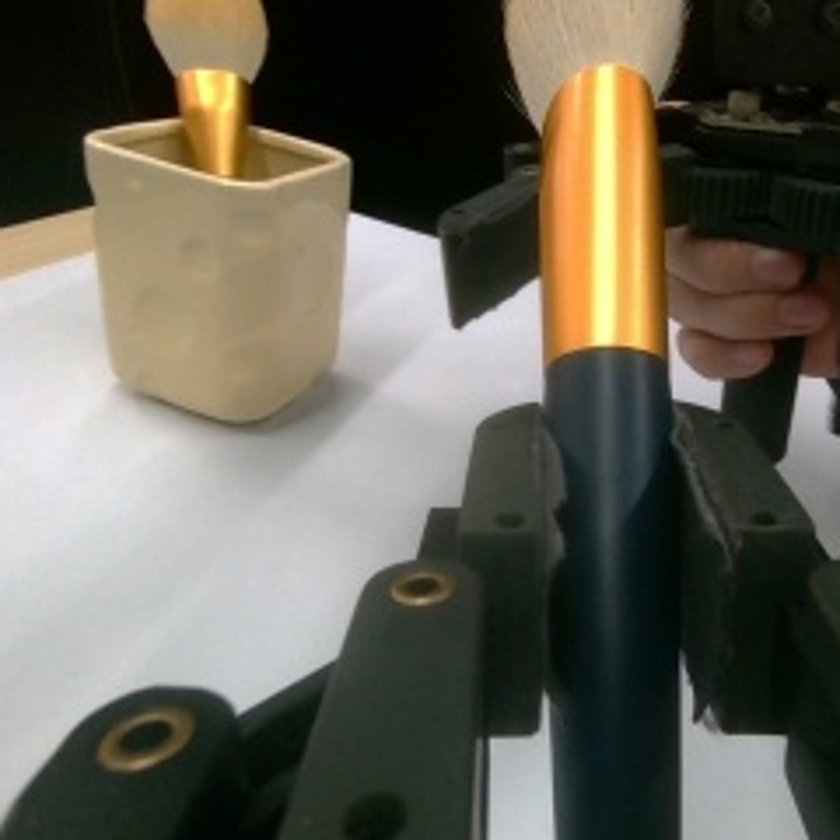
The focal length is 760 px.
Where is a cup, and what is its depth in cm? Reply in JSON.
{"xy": [218, 250], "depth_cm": 28.4}
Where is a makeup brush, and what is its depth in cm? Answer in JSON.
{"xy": [208, 33], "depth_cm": 31.3}
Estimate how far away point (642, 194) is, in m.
0.093
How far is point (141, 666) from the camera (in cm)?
22.2
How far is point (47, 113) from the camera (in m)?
1.151
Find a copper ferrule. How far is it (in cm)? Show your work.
Location: (600, 166)
Edge pixels: (539, 215), (658, 210)
Apparent span = √((658 - 539)² + (215 - 210)²) = 119 px
Physical span ≈ 1.5 cm
Distance from the camera = focal length × physical span / apparent span = 760 × 1.5 / 119 = 9.6 cm
